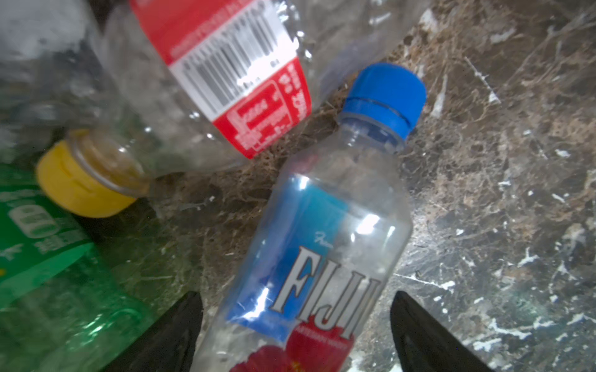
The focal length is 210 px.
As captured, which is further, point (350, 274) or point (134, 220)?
point (134, 220)

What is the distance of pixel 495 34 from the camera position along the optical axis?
120mm

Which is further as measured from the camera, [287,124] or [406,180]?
[406,180]

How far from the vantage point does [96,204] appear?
3.01 inches

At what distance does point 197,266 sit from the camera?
122 mm

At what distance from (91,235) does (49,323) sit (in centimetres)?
4.7

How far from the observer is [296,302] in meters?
0.071

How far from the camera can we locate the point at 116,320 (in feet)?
0.332

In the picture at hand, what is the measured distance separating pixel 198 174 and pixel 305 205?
0.076 metres

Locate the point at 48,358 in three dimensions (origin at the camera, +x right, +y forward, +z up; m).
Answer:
(-0.093, 0.078, -0.061)

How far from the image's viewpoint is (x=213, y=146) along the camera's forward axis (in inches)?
2.67

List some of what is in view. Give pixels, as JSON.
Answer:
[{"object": "clear blue-capped plastic bottle", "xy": [325, 225]}]

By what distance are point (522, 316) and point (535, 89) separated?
0.461ft

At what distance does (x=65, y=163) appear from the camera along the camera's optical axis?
0.230 feet

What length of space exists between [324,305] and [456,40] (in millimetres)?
151

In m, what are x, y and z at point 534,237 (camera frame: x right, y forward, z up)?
(0.158, 0.137, -0.032)

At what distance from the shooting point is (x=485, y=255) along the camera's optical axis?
136mm

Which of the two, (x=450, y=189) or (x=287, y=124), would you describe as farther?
(x=450, y=189)
